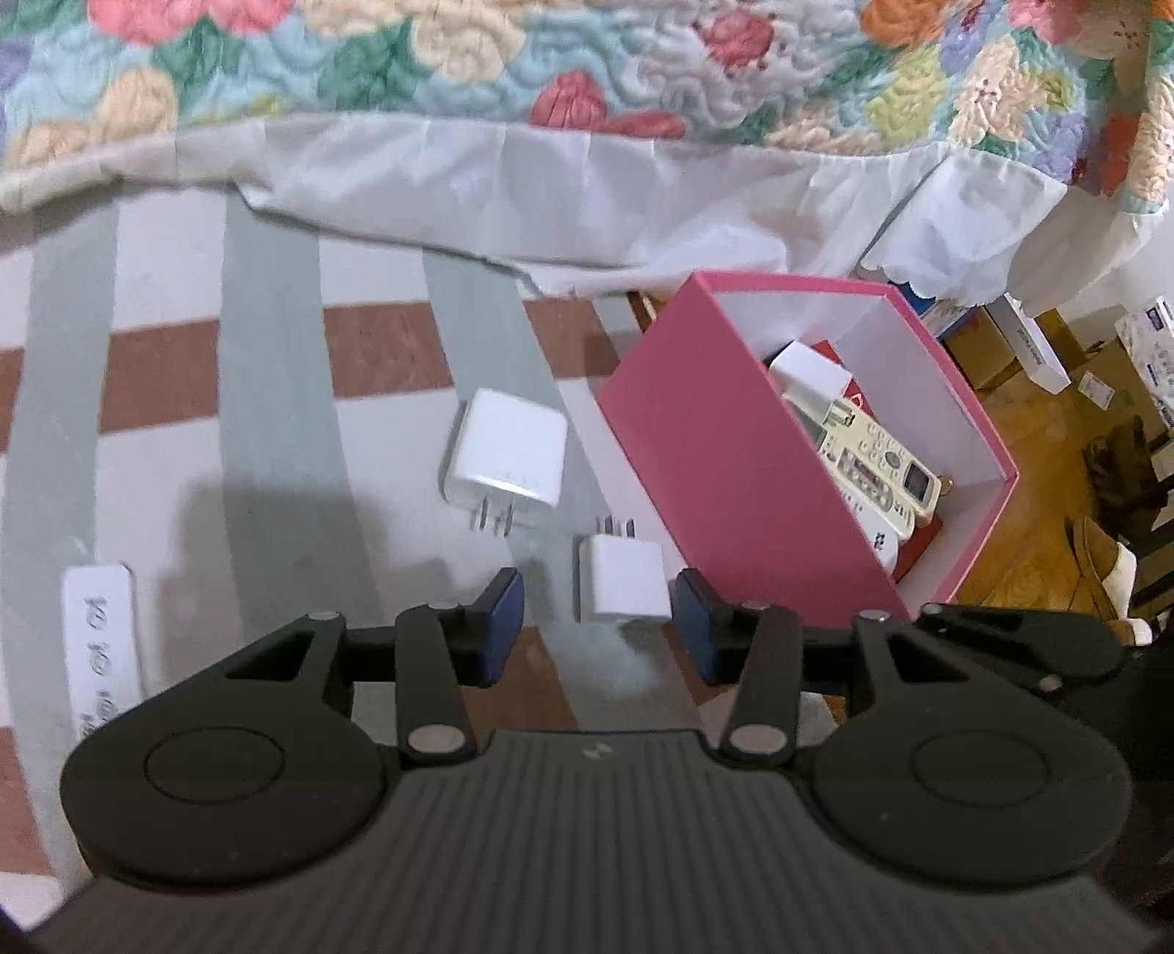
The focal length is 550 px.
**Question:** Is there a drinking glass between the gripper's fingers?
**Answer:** No, there is no drinking glass between the gripper's fingers.

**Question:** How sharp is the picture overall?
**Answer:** Fairly clear, slightly grainy

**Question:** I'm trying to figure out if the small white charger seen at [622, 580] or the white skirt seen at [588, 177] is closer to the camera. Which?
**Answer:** the small white charger

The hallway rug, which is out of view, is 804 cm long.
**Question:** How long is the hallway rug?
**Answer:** The hallway rug is 804 cm long.

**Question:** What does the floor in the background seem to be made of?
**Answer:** The floor seems to be made of wood.

